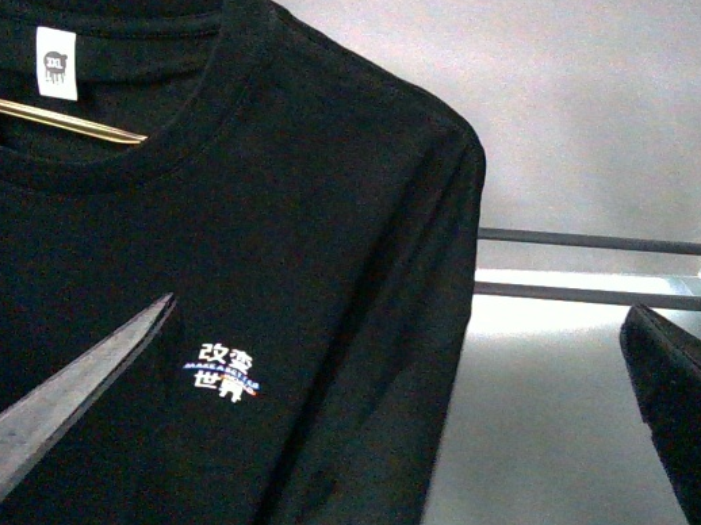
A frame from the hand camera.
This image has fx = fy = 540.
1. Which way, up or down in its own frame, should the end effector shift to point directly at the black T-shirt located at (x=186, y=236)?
down
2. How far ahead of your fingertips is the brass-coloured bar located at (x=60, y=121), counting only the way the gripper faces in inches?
6.4 in
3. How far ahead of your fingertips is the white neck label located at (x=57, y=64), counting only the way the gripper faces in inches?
6.8 in
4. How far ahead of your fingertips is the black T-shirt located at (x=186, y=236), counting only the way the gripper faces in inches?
5.3 in
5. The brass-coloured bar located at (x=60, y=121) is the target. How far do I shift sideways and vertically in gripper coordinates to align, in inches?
5.7 in to the left; 0.8 in down
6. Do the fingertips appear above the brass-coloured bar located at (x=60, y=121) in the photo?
no
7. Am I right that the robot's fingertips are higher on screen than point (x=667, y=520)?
yes
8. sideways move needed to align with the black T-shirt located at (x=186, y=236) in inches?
3.4 in to the left
